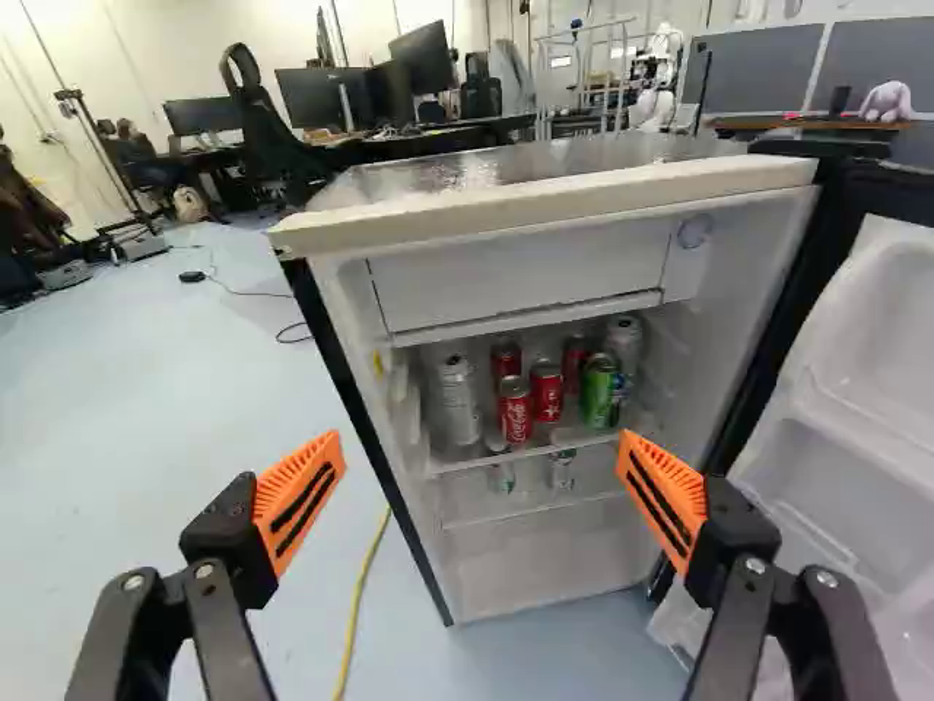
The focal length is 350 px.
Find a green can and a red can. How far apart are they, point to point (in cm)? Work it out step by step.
Green can: pixel (601, 371), depth ≈ 52.4 cm
Red can: pixel (514, 387), depth ≈ 54.2 cm
Gap in the image plane ≈ 13.2 cm
Depth gap = 54.2 - 52.4 = 1.8 cm
Straight-line distance = √(gap in the image plane² + depth gap²) = √(13.2² + 1.8²) = 13.3 cm
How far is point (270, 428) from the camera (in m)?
1.257
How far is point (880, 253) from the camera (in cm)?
24.4
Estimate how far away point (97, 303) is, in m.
2.590
